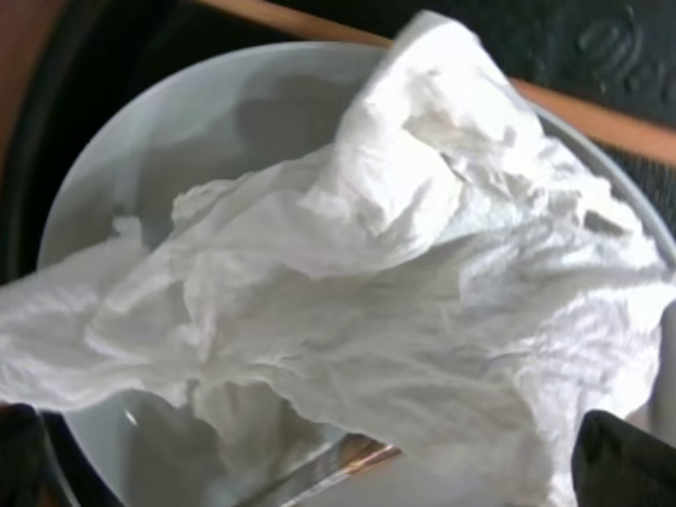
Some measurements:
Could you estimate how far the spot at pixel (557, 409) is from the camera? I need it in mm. Estimated at 116mm.
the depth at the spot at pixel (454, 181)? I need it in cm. Roughly 11.9cm from the viewpoint.
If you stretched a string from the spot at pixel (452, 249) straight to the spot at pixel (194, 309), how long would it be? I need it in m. 0.067m
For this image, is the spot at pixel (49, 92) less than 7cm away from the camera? no
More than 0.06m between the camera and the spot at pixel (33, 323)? yes
